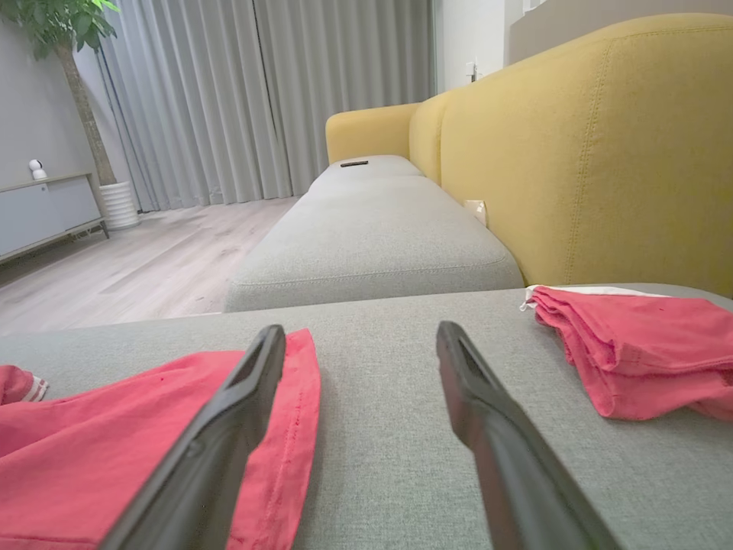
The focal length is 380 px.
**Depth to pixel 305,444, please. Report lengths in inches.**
About 8.1 in.

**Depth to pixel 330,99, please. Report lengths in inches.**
About 141.8 in.

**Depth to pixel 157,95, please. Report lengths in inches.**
About 141.4 in.

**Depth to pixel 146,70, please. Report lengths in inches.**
About 138.8 in.

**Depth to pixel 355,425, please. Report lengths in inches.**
About 9.7 in.

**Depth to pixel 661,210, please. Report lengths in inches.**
About 21.3 in.

